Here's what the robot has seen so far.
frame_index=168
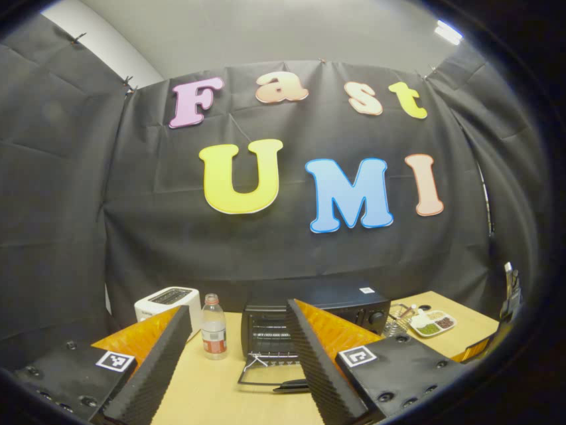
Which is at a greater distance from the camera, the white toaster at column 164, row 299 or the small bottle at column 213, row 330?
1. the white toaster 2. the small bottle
1. the white toaster
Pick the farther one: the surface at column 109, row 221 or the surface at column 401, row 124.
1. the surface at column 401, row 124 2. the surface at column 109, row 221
1. the surface at column 401, row 124
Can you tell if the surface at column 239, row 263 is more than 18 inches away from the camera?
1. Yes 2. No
1. Yes
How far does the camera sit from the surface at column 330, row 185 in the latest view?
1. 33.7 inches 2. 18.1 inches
1. 33.7 inches
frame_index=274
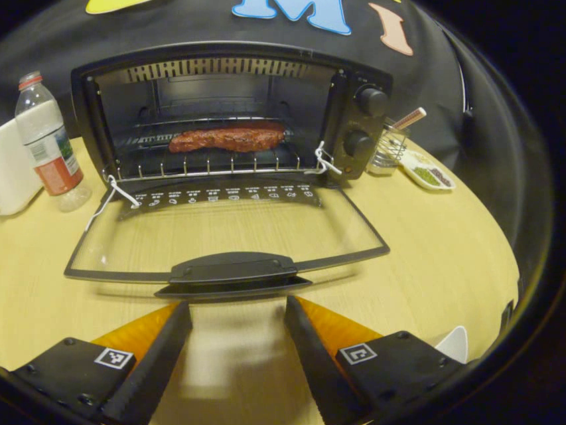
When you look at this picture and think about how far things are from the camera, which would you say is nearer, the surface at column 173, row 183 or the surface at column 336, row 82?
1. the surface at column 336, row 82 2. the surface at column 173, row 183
1. the surface at column 336, row 82
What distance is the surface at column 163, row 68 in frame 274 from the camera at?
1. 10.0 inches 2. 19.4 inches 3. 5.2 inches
3. 5.2 inches
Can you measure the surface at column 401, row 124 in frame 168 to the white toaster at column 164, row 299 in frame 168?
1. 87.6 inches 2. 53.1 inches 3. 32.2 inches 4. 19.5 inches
2. 53.1 inches
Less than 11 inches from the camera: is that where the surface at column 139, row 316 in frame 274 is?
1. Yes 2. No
1. Yes
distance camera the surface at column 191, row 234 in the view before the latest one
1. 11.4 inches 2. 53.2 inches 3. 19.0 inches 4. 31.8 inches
4. 31.8 inches
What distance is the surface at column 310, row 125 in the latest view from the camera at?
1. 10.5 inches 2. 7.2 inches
1. 10.5 inches
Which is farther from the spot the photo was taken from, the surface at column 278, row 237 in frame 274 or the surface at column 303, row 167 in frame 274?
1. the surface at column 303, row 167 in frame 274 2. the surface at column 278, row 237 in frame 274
1. the surface at column 303, row 167 in frame 274
